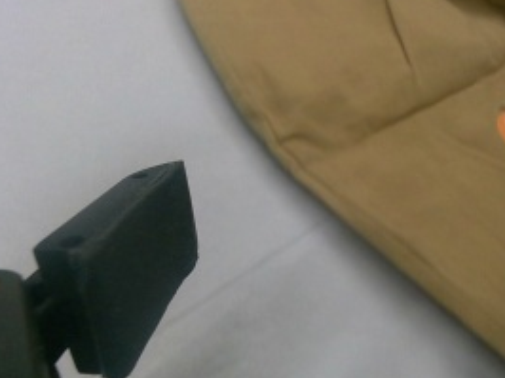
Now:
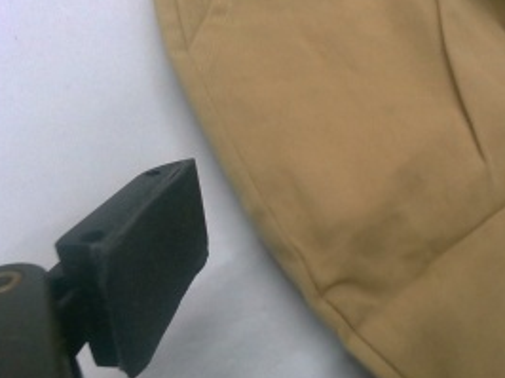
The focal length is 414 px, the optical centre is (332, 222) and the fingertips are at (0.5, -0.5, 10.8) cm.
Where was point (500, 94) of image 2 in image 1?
[428, 28]
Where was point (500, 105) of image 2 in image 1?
[425, 32]
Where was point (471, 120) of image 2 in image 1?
[403, 41]
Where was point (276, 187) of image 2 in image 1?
[251, 75]
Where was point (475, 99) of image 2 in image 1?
[406, 28]
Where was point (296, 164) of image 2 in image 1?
[267, 62]
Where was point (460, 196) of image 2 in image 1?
[391, 89]
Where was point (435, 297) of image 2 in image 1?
[371, 159]
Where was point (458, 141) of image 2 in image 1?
[391, 54]
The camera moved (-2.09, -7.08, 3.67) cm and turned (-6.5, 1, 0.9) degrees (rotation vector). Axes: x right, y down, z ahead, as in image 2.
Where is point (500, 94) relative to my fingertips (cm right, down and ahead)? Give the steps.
In image 1: (428, 28)
Lens distortion: small
Without the rotation = (428, 28) rotated by (6.5, -1, -0.9) degrees = (423, -33)
Parallax in y = -33 − 94 = -127 px
Pixels from centre = -33 − 222 = -255 px
Depth = (focal length × move down − pixels from centre × move ahead) / parallax = (414 × (-7.08) − (-255) × 3.67) / (-127) = (-2931.12 − (-935.85)) / (-127) = -1995.27 / (-127) = 15.7 cm
Right of the camera = (x − centre x) × depth / focal length = (500 − 332) × 15.7 / 414 = 6.4 cm
Down from the camera = (y − centre y) × depth / focal length = (94 − 222) × 15.7 / 414 = -4.9 cm
From the fingertips = (right, down, depth) − fingertips = (6.4, -4.9, 15.7) − (0.5, -0.5, 10.8) = (5.9, -4.4, 4.9) cm
If I closed now, would that point be between the fingertips? no
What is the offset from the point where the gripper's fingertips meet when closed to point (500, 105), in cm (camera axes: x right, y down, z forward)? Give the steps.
In image 1: (425, 32)
Lens distortion: small
Without the rotation = (425, 32) rotated by (6.5, -1, -0.9) degrees = (419, -29)
Parallax in y = -29 − 105 = -134 px
Pixels from centre = -29 − 222 = -251 px
Depth = (focal length × move down − pixels from centre × move ahead) / parallax = (414 × (-7.08) − (-251) × 3.67) / (-134) = (-2931.12 − (-921.17)) / (-134) = -2009.95 / (-134) = 15.0 cm
Right of the camera = (x − centre x) × depth / focal length = (500 − 332) × 15.0 / 414 = 6.1 cm
Down from the camera = (y − centre y) × depth / focal length = (105 − 222) × 15.0 / 414 = -4.2 cm
From the fingertips = (right, down, depth) − fingertips = (6.1, -4.2, 15.0) − (0.5, -0.5, 10.8) = (5.6, -3.7, 4.2) cm
If I closed now, would that point be between the fingertips? no
